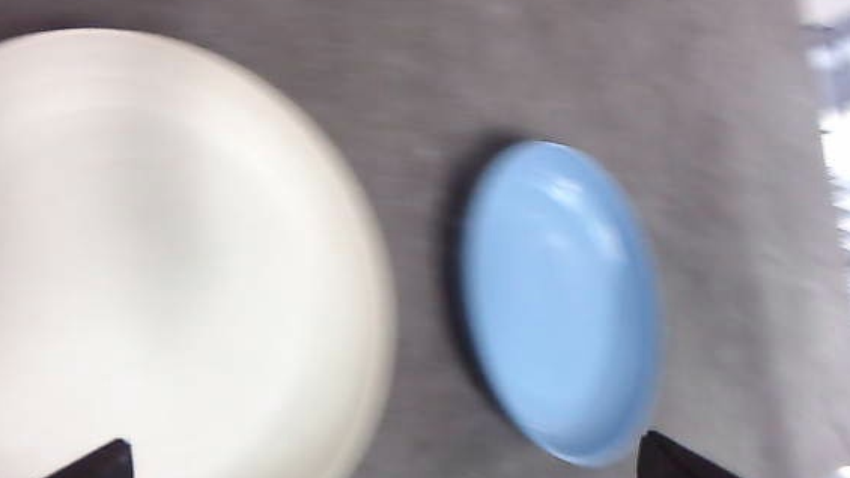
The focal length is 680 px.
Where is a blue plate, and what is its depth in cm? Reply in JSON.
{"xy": [561, 298], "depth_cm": 45.4}
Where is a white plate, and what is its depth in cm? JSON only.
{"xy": [124, 292], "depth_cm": 27.0}
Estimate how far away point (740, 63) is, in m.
0.748
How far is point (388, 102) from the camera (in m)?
0.382
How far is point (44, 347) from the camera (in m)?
0.248
